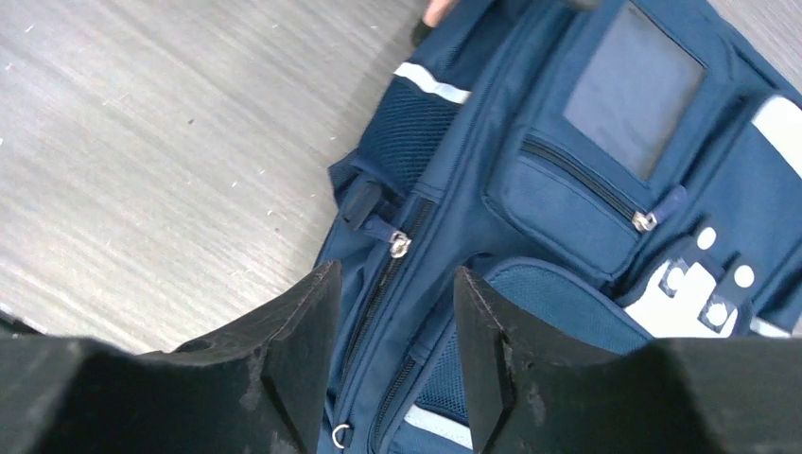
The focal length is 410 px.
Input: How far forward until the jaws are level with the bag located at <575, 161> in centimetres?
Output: Close to 9.4 cm.
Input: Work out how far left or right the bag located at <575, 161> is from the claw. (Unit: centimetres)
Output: For the bag located at <575, 161>: 10.0 cm to the right.
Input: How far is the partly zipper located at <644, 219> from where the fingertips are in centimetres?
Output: 18.1 cm from the fingertips.
